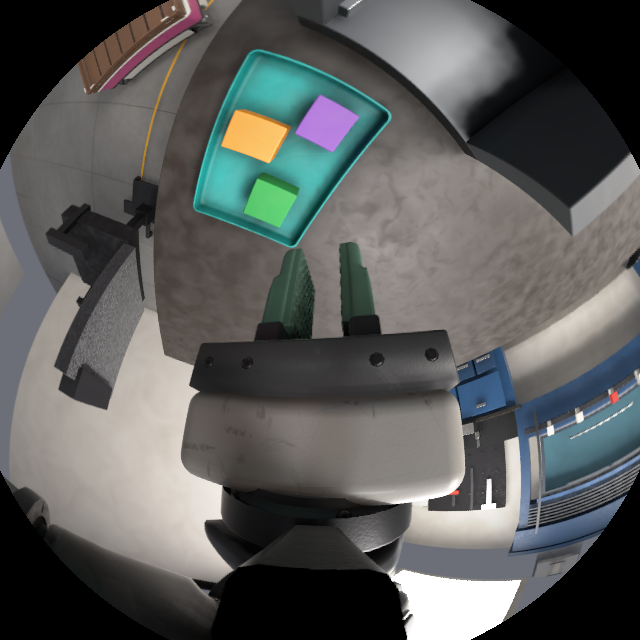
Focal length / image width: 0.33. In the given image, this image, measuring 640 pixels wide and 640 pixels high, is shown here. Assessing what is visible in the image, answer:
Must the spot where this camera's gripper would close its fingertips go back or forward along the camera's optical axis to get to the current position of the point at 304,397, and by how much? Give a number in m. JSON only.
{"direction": "back", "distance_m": 0.065}

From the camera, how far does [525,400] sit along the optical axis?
1701 millimetres

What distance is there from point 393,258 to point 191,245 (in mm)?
339

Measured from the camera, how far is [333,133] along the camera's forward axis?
0.15 m

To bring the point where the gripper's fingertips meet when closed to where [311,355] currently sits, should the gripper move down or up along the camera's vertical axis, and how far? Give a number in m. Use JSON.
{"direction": "down", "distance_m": 0.042}

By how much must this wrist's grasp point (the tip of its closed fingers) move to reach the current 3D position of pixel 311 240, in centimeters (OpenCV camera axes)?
(-1.6, -8.7, 17.3)

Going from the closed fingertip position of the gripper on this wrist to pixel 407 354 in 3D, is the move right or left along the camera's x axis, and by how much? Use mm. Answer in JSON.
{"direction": "right", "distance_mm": 23}

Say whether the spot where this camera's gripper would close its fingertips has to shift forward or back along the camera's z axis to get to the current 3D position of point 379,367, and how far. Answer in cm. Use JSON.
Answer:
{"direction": "back", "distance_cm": 6.7}

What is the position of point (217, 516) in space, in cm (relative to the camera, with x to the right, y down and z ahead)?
(-99.6, 191.0, 126.3)

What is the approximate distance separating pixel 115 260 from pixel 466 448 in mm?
3619

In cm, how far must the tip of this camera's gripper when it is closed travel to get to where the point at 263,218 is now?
16.3

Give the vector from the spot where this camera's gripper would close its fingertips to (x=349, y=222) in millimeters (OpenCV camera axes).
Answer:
(37, -104, 145)

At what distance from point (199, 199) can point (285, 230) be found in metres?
0.14

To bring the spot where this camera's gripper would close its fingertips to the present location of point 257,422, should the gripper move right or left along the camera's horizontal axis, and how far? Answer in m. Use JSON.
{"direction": "left", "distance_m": 0.022}

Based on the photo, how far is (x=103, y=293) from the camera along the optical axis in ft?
1.43

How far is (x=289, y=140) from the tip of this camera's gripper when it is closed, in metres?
0.18

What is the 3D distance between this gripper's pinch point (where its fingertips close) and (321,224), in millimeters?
182

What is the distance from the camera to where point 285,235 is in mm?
289

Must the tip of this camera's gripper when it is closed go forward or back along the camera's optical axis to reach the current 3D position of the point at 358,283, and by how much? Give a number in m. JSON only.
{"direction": "back", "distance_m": 0.038}

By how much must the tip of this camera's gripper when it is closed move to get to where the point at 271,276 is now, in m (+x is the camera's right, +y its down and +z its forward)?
(-0.090, -0.046, 0.239)
